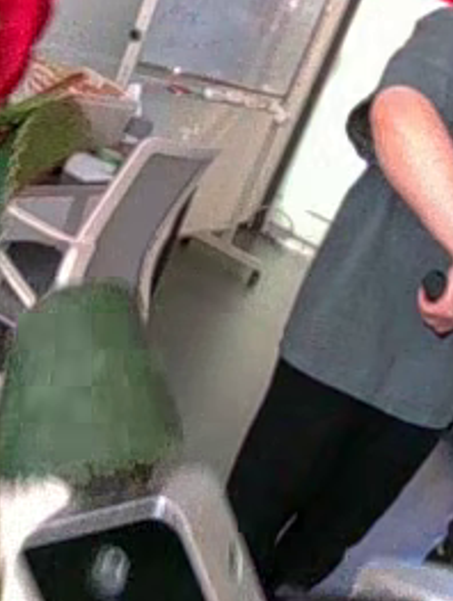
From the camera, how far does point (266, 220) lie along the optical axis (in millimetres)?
6071

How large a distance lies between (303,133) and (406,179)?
182.42 inches

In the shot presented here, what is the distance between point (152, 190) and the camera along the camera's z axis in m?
2.296

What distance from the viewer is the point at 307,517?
5.870ft

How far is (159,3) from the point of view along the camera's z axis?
3.529 m

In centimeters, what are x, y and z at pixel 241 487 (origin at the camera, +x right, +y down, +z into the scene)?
(3.0, 37.4, 176.0)

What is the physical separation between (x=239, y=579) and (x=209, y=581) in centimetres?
1.7

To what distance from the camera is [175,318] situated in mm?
4266

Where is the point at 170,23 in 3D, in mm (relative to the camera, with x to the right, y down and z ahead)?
(-228, -1089, 3824)

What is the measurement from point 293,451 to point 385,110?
633mm

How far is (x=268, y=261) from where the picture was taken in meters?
5.802

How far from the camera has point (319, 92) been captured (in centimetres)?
599.6

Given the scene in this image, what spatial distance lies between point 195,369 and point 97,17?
4.662ft

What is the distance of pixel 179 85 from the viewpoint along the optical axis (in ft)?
13.099

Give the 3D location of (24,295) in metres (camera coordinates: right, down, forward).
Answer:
(-0.492, -0.007, 2.204)

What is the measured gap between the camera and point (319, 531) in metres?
1.785
